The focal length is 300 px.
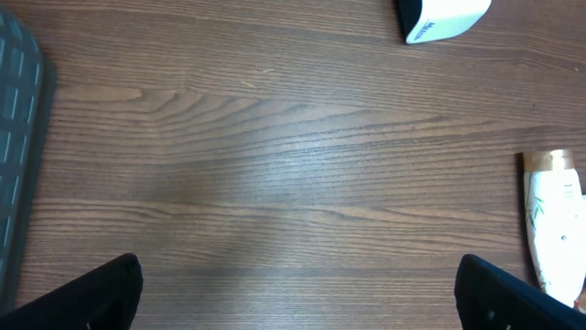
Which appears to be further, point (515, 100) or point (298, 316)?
point (515, 100)

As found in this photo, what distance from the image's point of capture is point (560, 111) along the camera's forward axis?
1.352 ft

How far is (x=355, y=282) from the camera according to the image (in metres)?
0.35

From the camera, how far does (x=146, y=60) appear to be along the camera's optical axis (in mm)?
326

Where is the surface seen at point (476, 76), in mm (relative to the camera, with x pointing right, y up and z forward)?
(242, 120, 393)

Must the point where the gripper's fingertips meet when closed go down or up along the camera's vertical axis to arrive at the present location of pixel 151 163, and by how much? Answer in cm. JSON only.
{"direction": "up", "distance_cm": 3.7}

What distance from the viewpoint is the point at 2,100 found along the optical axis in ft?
0.77

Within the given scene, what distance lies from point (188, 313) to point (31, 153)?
22.7cm

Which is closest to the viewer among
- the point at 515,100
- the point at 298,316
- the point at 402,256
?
the point at 298,316

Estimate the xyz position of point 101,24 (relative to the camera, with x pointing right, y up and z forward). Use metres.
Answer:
(-0.212, 0.155, 0.321)

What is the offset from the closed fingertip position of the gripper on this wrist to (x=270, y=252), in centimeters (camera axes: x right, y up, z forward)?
(-2.7, -6.4, 24.1)

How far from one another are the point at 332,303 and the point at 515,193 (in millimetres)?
282

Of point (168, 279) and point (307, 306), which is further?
point (307, 306)

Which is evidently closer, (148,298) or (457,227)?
(148,298)

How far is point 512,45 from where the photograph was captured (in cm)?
40.5

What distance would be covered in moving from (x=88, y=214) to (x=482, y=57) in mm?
517

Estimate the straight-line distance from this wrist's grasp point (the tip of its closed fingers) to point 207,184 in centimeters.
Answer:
25.3

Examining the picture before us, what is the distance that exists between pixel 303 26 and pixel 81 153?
11.26 inches

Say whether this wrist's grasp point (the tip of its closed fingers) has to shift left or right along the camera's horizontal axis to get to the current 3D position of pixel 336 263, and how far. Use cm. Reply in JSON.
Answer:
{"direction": "right", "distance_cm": 5.0}

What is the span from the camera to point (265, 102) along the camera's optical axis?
34.5cm

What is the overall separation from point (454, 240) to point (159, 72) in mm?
407

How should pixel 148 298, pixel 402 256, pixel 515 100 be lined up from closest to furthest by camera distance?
pixel 148 298, pixel 402 256, pixel 515 100

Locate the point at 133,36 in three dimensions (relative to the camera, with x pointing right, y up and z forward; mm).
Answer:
(-179, 144, 326)

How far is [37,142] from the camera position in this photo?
300 millimetres

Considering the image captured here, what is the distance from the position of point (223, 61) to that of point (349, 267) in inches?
11.00

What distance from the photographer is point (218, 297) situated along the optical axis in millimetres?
325

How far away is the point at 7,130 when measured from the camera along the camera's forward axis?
0.810 feet
